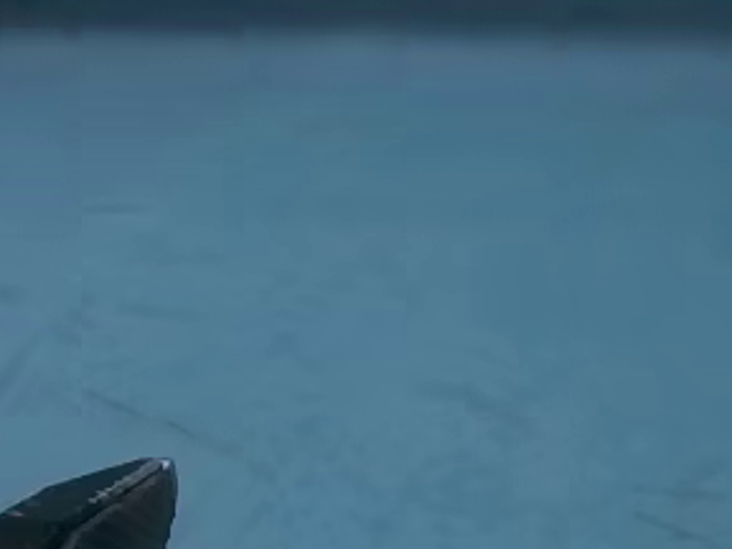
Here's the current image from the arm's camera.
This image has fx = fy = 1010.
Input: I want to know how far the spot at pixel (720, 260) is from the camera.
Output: approx. 12.7 inches
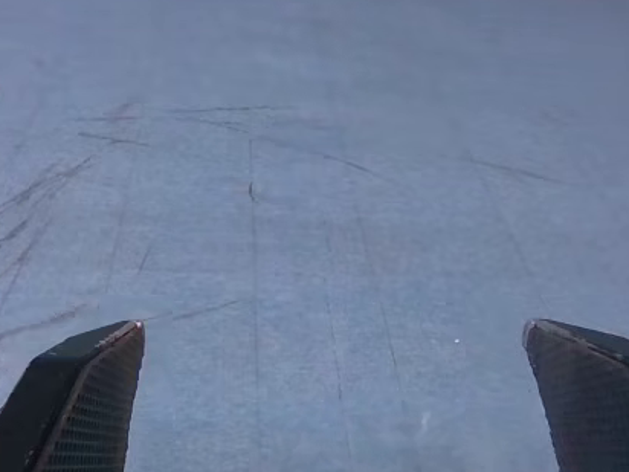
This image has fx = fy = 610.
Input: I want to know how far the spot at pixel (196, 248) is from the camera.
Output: approx. 6.7 inches
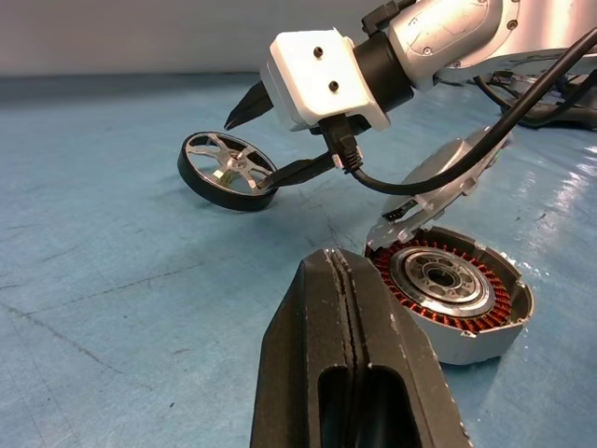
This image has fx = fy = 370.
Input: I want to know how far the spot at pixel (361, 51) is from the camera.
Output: approx. 8.2 inches
